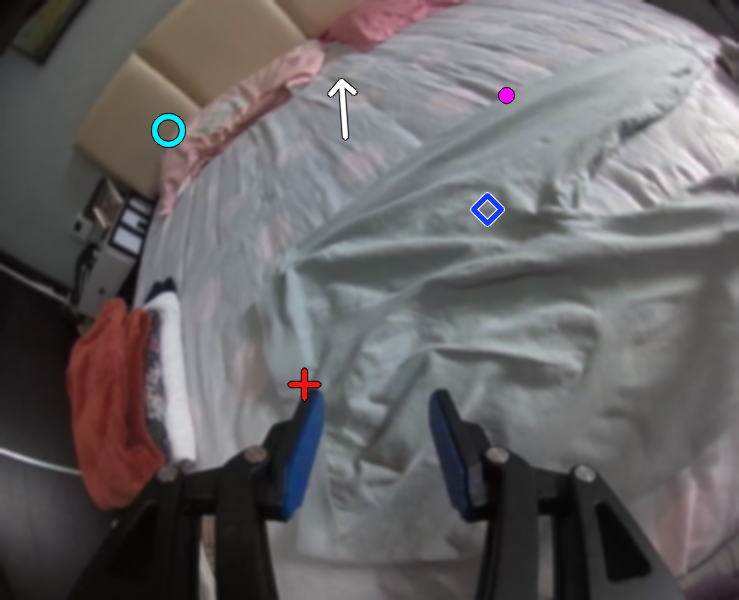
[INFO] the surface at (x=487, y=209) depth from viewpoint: 23.5 cm
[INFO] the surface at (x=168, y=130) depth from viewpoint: 85.8 cm
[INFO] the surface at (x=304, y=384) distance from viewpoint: 24.9 cm
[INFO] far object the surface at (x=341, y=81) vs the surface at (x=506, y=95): The surface at (x=341, y=81)
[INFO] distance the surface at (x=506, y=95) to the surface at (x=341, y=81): 40.0 cm
